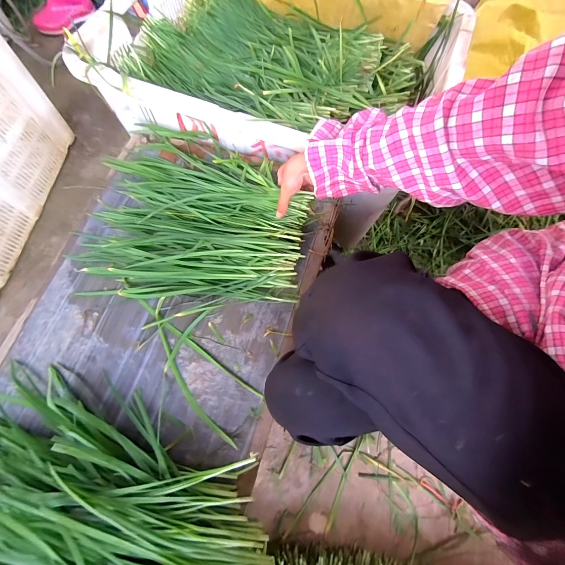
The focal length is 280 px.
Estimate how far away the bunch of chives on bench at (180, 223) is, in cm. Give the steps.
Opposite edges: (74, 257), (301, 257)
Actual size ≈ 36.8 cm
Size in the image = 301 - 74 = 227 px
Distance = focal length · actual size / size in the image = 280 · 36.8 / 227 = 45.4 cm
